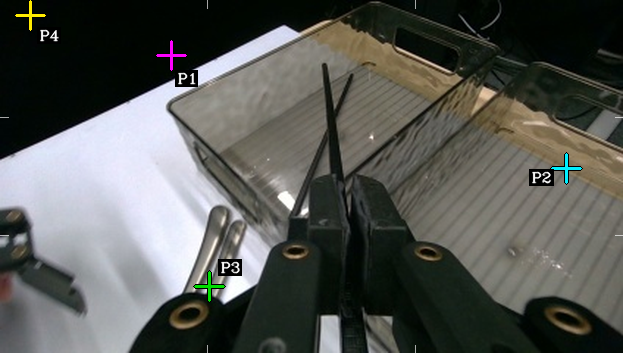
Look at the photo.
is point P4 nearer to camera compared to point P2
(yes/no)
No
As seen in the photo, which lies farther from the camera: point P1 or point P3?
Given point P1 and point P3, the farther one from the lens is point P1.
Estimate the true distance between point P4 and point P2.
The straight-line distance between point P4 and point P2 is 28.0 inches.
